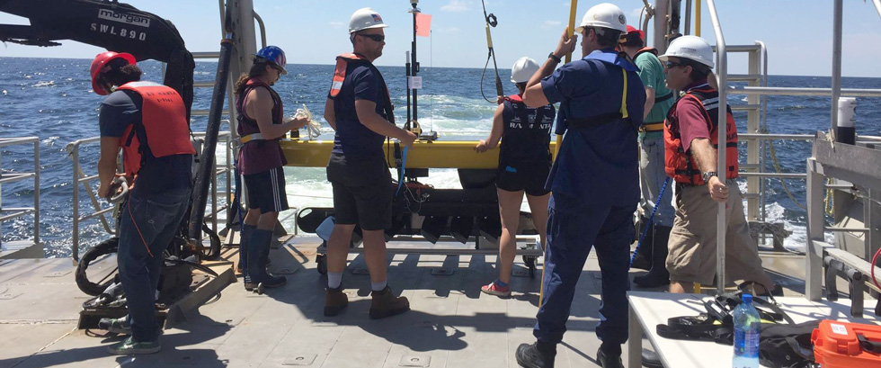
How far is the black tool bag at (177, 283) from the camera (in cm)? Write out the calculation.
Endpoints: (170, 262), (170, 304)
Actual size ≈ 27.5 cm
Size in pixels = 304 − 262 = 42 px
Focal length ≈ 690 px
Distance from the camera = focal length × actual size ÷ size in pixels = 690 × 27.5 ÷ 42 = 451.8 cm
